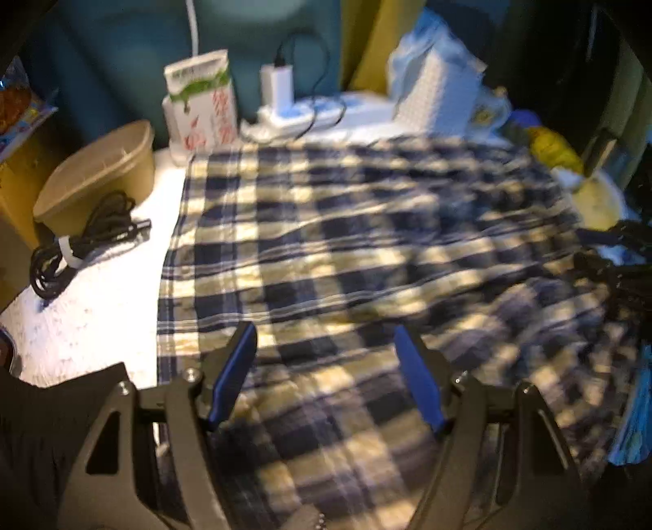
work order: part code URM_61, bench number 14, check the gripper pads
depth of the milk carton at 202,102
Measure in inches. Leave out the unit. Answer: 7.3
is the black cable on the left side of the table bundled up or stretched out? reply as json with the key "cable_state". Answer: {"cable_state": "bundled up"}
How much further from the camera does pixel 464,98 appear to be than pixel 196,257? Measure in inches. Leave out the unit. Answer: 2.5
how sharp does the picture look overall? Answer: a bit soft and blurry
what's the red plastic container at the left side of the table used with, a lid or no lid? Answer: the plastic container on the left is actually beige, not red, and i can't tell for sure how its lid is used.
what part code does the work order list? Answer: the work order lists part code URM_61.
Quick one: depth of the spot at 346,253? Measure in inches. Leave out the unit. Answer: 6.8
